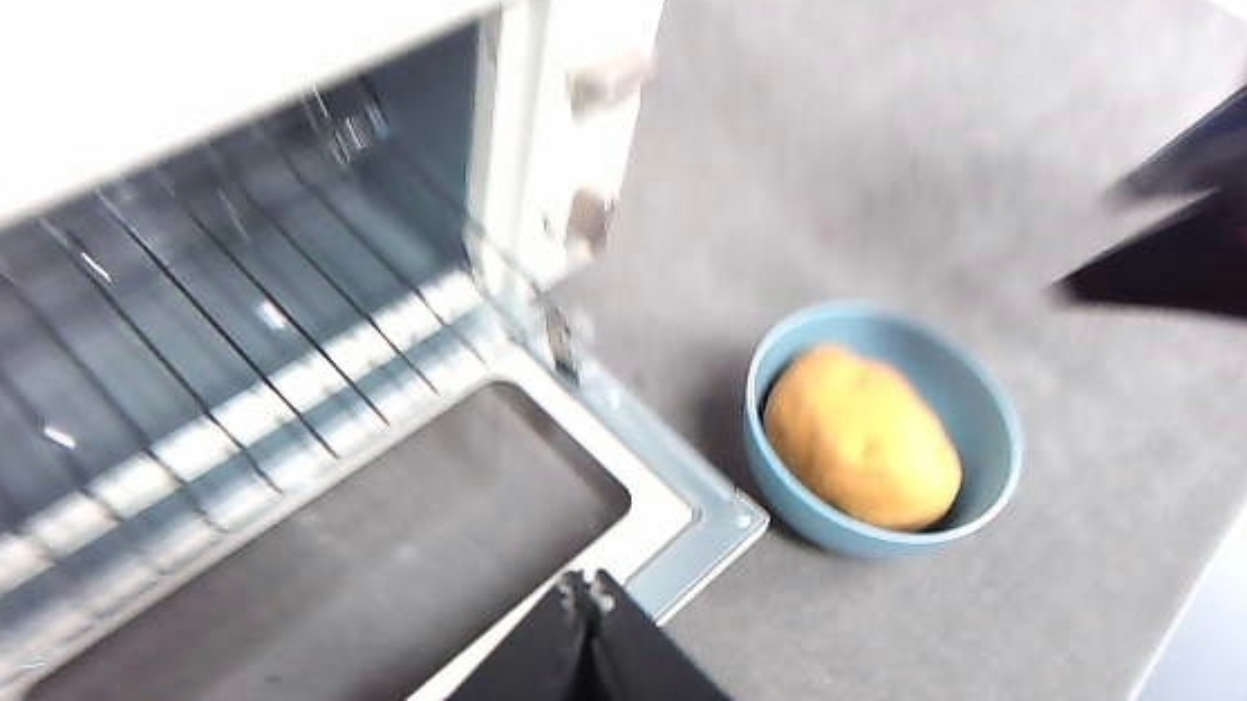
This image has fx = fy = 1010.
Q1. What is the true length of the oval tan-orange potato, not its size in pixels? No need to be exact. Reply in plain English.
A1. End to end, the oval tan-orange potato spans about 92 mm.

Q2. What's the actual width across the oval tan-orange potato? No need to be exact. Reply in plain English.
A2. The real-world width of the oval tan-orange potato is close to 65 mm.

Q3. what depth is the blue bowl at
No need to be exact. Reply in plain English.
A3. Measured from the camera, the blue bowl is 468 mm away.

